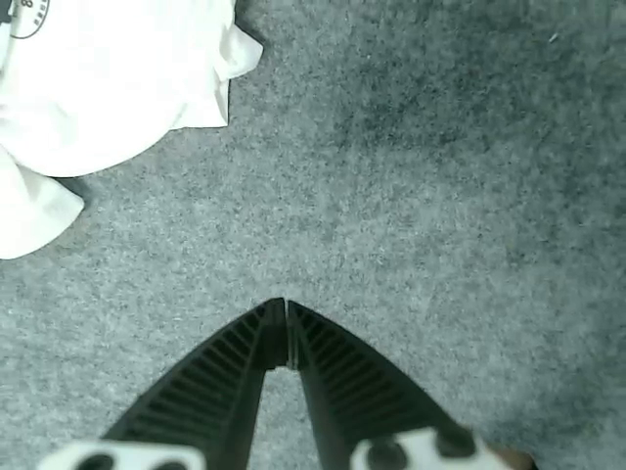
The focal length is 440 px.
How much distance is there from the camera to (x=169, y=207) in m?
0.201

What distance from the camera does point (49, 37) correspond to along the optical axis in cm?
15.4

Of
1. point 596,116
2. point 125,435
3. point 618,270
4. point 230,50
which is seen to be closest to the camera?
point 125,435

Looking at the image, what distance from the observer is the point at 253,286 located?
21.3 cm

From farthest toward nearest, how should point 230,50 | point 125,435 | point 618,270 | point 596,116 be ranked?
point 618,270, point 596,116, point 230,50, point 125,435

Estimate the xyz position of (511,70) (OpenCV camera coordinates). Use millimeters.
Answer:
(80, -67, 178)

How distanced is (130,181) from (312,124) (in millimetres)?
85

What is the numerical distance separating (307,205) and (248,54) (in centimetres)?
6.6

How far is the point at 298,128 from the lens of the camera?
0.187 metres

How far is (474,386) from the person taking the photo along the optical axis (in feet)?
0.737

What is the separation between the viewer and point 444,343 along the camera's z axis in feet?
0.718

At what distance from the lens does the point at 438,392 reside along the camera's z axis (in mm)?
227

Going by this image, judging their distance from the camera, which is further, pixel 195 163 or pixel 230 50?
pixel 195 163

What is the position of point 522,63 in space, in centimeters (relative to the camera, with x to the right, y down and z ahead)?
(8.4, -6.9, 17.7)

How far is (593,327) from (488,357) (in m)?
0.052

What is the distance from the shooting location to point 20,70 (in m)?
0.159

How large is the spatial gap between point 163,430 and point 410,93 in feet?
0.501

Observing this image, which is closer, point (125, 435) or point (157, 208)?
point (125, 435)

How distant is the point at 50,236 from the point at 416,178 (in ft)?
0.526

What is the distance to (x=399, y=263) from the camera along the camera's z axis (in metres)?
0.207

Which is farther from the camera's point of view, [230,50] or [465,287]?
[465,287]

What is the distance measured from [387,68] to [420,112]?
0.022m

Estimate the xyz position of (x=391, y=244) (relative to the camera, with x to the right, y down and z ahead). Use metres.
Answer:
(0.037, 0.003, 0.204)
